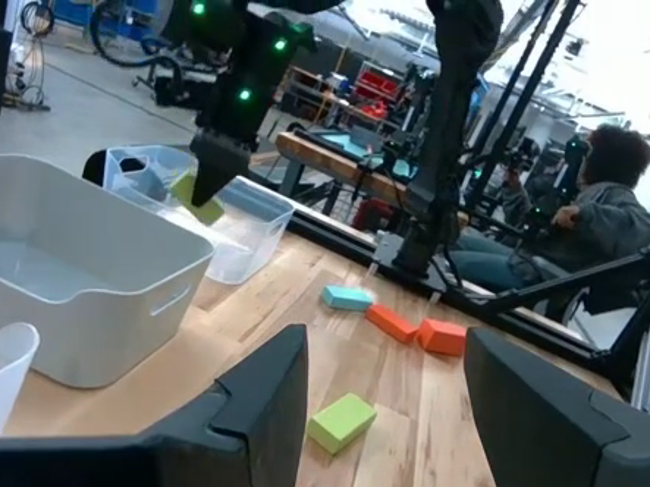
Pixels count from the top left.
Relative to the end effector, the green block at (342,420) falls on the left.
The forward distance from the fingertips along the gripper's axis to the green block at (342,420) is 0.202 meters.
For pointing at the green block at (342,420), the required shift in the wrist image is down.
